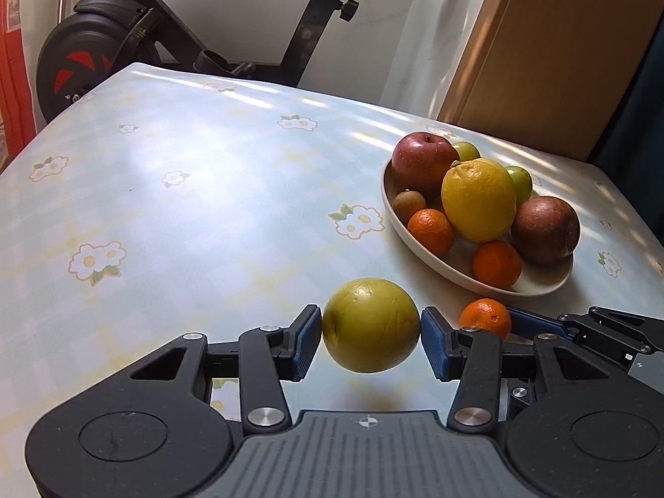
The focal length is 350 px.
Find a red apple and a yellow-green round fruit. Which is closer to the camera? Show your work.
Red apple: pixel (423, 161), depth ~ 28.0 cm
Yellow-green round fruit: pixel (371, 333), depth ~ 13.8 cm
Comparison: 13.8 < 28.0
Closer to the camera: yellow-green round fruit
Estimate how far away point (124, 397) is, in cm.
5.5
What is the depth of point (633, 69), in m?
0.46
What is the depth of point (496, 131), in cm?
56.0
